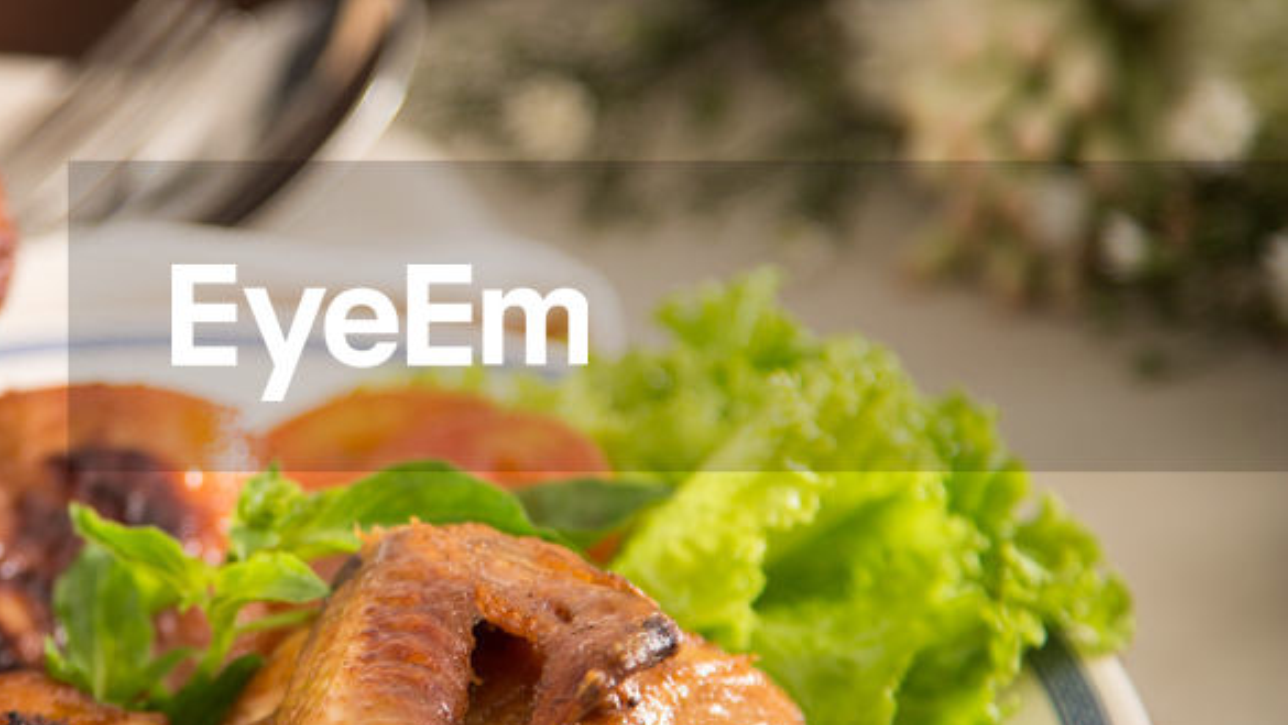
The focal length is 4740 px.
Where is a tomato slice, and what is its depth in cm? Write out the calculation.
Pixel: (426, 437)
Edges: (263, 435), (602, 452)
Apparent size = √((602 − 263)² + (452 − 435)²) = 339 px
Real size ≈ 4.3 cm
Distance from the camera = focal length × real size / apparent size = 4740 × 4.3 / 339 = 60.1 cm
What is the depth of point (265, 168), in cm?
70.2
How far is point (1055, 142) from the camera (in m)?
0.701
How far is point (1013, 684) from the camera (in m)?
0.567
